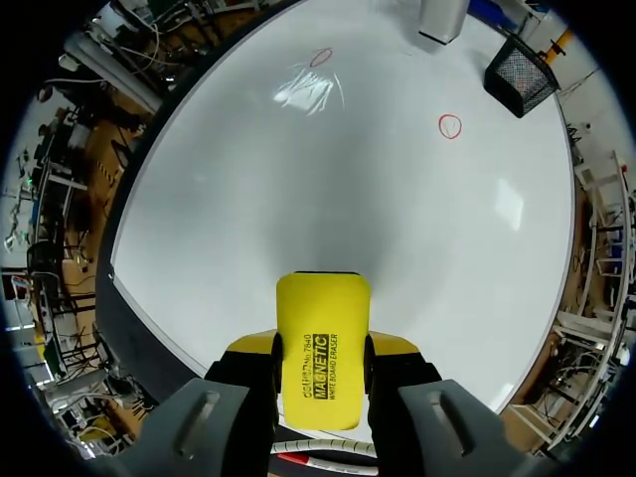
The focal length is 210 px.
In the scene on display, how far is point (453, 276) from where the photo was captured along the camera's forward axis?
0.153 m

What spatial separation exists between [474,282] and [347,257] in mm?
121

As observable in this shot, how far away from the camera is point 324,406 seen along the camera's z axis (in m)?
0.085

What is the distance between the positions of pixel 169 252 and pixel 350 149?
0.667 ft

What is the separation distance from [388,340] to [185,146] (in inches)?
10.19

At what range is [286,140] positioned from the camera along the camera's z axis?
0.559 feet

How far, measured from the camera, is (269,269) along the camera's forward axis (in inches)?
6.51

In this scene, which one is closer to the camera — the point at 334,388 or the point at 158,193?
the point at 334,388

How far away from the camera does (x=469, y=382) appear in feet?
0.474

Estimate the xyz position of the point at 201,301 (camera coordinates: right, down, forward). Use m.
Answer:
(-0.115, 0.055, 0.169)

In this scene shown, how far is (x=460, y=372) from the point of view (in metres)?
0.147

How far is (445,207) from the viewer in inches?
6.17

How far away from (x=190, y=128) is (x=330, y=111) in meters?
0.163

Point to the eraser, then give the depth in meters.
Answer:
[320,349], 0.090 meters

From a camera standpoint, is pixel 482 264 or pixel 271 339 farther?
pixel 482 264

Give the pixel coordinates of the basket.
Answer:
[518, 75]

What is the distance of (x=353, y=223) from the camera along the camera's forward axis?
162 millimetres

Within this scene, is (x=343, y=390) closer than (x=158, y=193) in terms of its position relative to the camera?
Yes

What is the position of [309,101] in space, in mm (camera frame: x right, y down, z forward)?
(-13, -138, 171)
